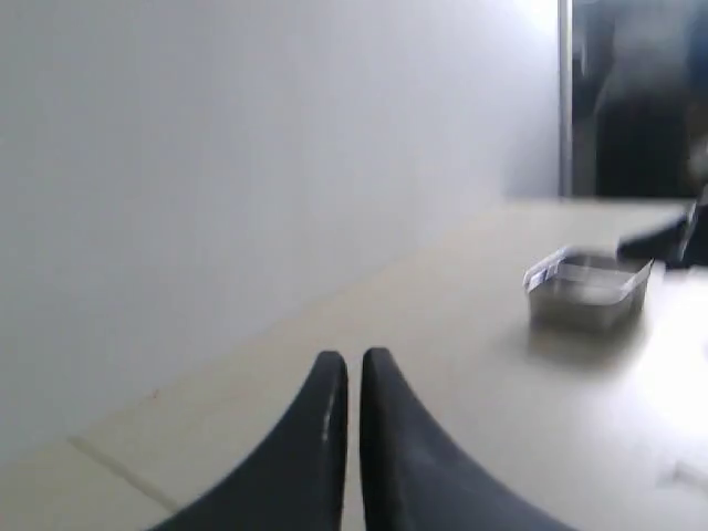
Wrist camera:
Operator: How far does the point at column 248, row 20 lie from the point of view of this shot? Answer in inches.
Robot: 33.6 inches
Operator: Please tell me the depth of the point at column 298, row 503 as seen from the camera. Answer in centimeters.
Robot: 6.4 centimeters
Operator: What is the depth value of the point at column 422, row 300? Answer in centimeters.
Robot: 101.6 centimeters
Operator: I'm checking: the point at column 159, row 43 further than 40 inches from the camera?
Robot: No
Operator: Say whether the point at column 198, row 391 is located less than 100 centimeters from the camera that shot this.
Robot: Yes
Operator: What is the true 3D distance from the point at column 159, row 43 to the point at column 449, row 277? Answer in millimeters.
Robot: 688 millimeters
